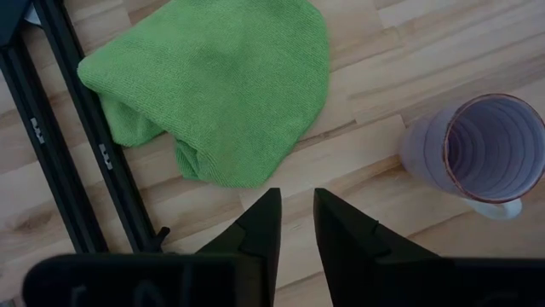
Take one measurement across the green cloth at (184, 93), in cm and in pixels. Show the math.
Physical size ≈ 23.2 cm
Opposite edges: (99, 93), (326, 93)
Apparent size = 326 - 99 = 227 px
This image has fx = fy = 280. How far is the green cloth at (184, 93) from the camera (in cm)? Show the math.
Distance = focal length · physical size / apparent size = 280 · 23.2 / 227 = 28.6 cm
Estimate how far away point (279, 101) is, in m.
0.305
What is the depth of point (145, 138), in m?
0.287
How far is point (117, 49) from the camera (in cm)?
27.0
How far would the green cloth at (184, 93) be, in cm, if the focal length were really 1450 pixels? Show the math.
Distance = focal length · physical size / apparent size = 1450 · 23.2 / 227 = 148.2 cm
